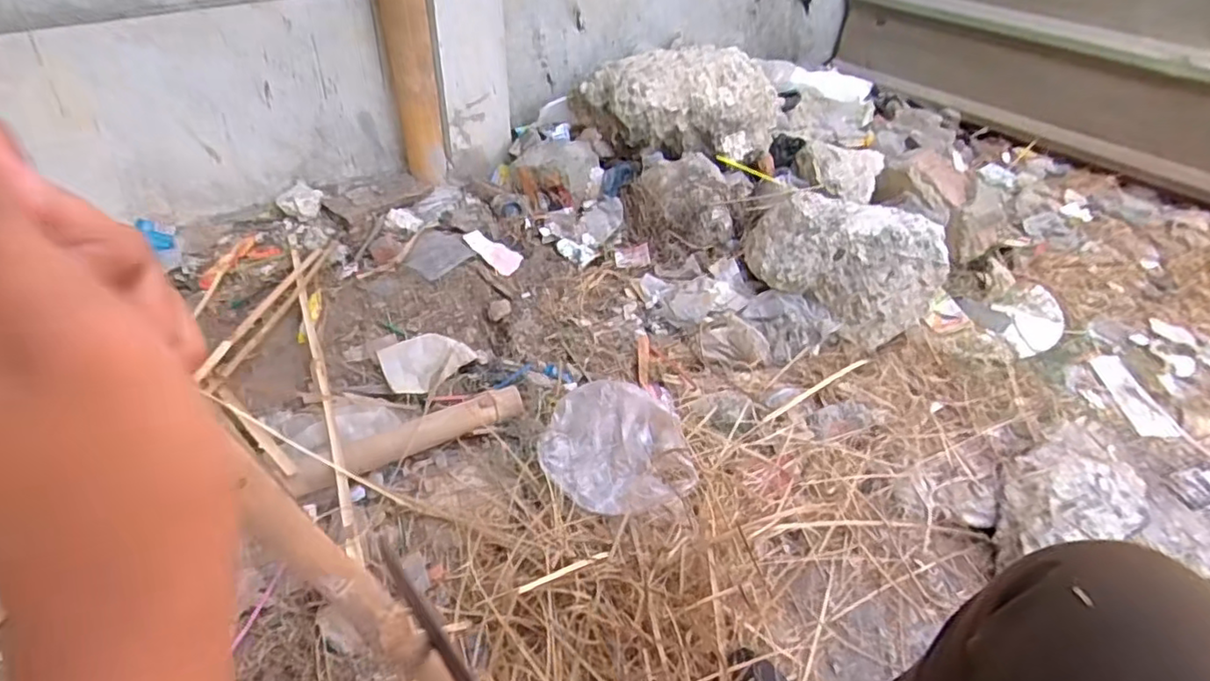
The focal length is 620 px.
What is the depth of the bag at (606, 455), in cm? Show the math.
Endpoints: (537, 449), (688, 449)
True size: about 21.0 cm
Size in the image = 688 - 537 = 151 px
Depth = focal length * true size / size in the image = 620 * 21.0 / 151 = 86.2 cm
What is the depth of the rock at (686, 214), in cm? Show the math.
Endpoints: (625, 207), (731, 207)
True size: about 22.8 cm
Size in the image = 731 - 625 = 106 px
Depth = focal length * true size / size in the image = 620 * 22.8 / 106 = 133.4 cm
